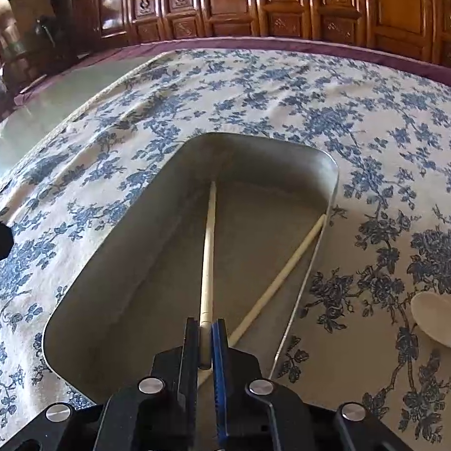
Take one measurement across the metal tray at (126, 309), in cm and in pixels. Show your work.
True span ~ 10.5 cm
Edges: (128, 210), (248, 310)
Span in the image = sqrt((248 - 128)**2 + (310 - 210)**2) = 156 px
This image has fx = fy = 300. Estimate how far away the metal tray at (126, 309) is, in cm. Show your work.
Depth = focal length * true span / span in the image = 300 * 10.5 / 156 = 20.2 cm
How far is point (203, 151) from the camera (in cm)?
23.8
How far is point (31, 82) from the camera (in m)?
1.261
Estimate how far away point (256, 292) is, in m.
0.199
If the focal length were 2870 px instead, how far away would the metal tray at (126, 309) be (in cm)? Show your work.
Depth = focal length * true span / span in the image = 2870 * 10.5 / 156 = 193.2 cm
